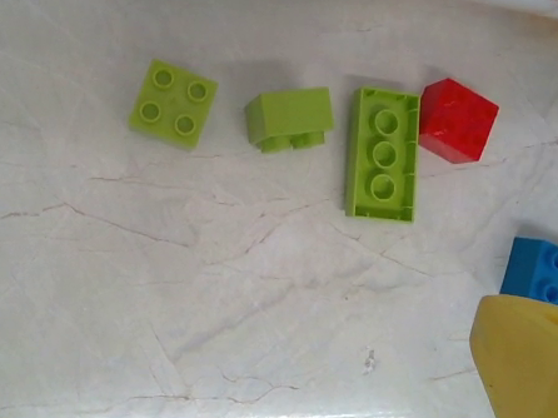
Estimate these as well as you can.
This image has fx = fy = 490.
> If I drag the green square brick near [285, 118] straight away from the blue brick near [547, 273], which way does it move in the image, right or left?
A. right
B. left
B
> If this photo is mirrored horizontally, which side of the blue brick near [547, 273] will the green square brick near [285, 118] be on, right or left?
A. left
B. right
B
